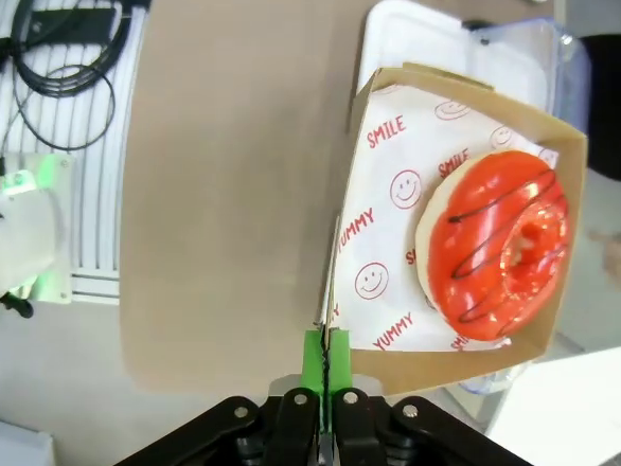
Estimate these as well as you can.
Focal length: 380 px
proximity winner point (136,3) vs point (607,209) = point (136,3)
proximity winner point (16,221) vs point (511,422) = point (16,221)
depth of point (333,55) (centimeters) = 42.4
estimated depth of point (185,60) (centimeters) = 38.6
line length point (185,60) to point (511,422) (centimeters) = 91.0
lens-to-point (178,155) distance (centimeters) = 41.0
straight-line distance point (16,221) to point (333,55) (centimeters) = 44.7
